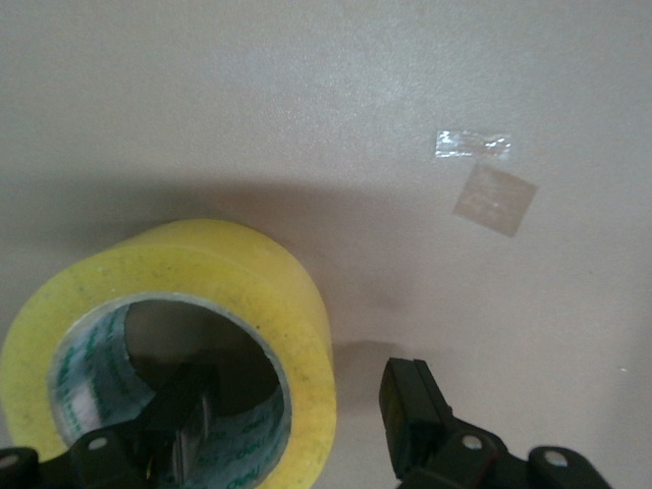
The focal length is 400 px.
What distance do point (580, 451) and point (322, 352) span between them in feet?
0.532

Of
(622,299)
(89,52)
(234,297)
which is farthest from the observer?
(622,299)

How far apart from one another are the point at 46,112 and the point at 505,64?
0.178m

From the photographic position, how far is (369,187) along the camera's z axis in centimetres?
16.1

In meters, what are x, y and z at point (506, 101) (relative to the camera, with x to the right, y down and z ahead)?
(0.071, -0.057, 0.155)

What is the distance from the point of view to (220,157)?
0.156 meters

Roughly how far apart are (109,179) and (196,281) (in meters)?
0.075

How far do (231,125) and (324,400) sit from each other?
10.7 cm

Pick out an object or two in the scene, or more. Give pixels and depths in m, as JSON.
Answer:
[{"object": "roll", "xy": [204, 264], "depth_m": 0.113}]

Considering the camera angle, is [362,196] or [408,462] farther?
[362,196]

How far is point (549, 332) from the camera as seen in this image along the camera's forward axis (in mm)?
179

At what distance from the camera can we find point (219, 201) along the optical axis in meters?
0.160

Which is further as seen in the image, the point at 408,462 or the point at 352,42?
the point at 352,42

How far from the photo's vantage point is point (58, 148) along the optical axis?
0.502 ft

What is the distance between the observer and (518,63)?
0.152 metres

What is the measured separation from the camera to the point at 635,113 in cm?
15.8

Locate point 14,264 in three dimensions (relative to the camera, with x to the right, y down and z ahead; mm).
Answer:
(-131, 8, 163)

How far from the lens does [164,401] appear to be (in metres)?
0.121
